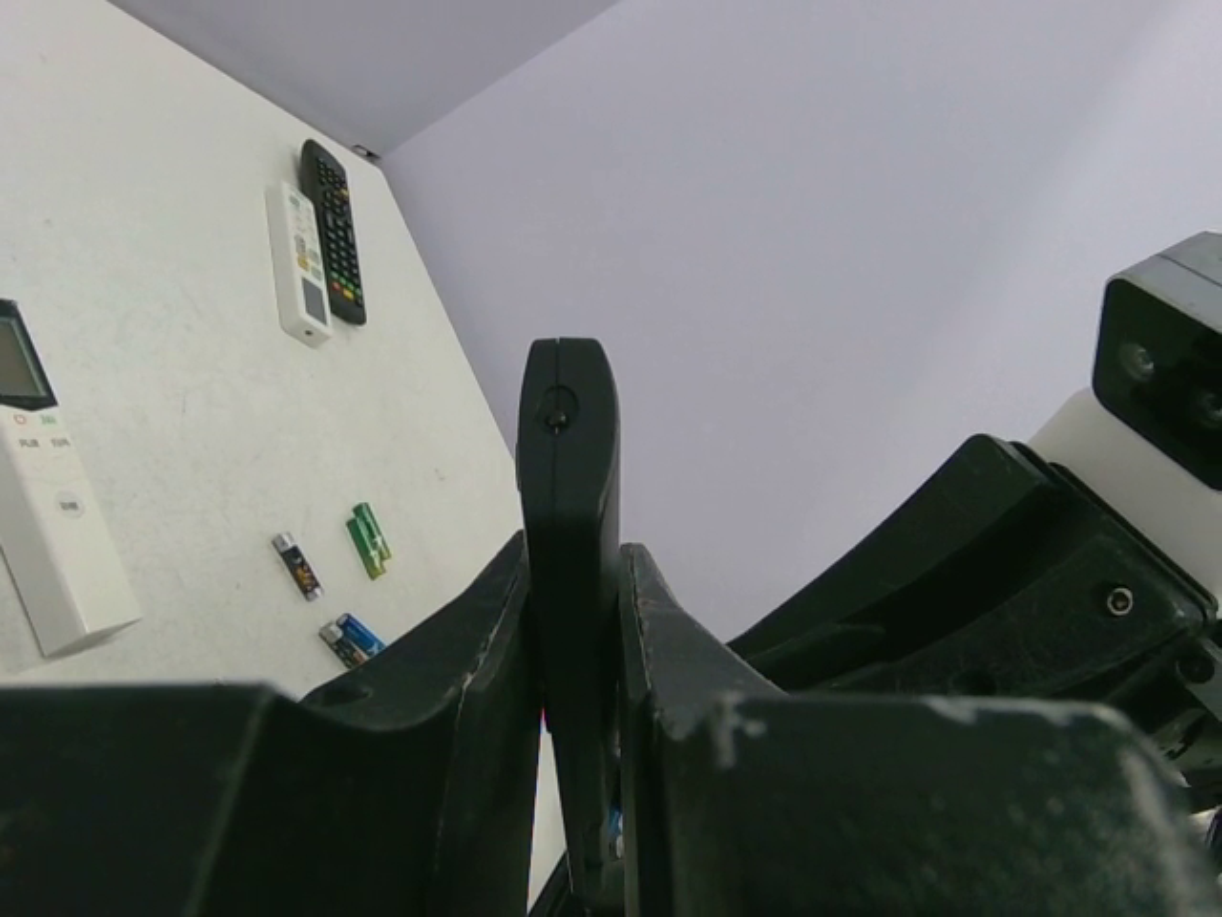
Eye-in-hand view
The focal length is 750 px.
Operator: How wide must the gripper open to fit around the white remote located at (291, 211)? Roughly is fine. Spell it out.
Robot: Four centimetres
